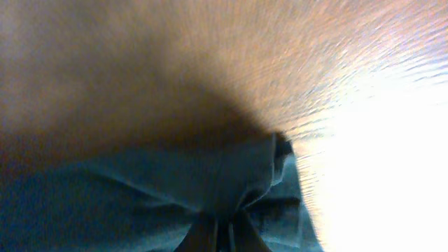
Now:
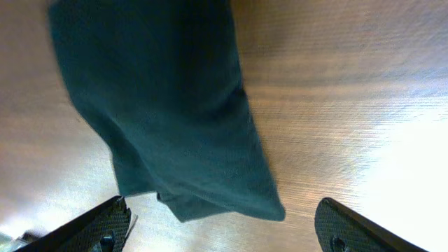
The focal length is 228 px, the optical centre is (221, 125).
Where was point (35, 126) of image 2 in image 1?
out of view
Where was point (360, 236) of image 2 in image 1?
on the gripper
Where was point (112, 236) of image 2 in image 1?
on the gripper
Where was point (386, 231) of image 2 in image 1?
on the gripper
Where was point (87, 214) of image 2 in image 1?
on the gripper
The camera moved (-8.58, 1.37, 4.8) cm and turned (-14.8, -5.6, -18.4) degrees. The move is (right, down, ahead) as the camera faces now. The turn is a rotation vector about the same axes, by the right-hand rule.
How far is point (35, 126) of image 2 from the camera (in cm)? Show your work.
Match in image 1: out of view, so can't triangulate
Estimated depth ≈ 32.2 cm
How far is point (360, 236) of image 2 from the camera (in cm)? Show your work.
Match in image 1: it moves with the camera, so can't triangulate
Estimated depth ≈ 6.7 cm
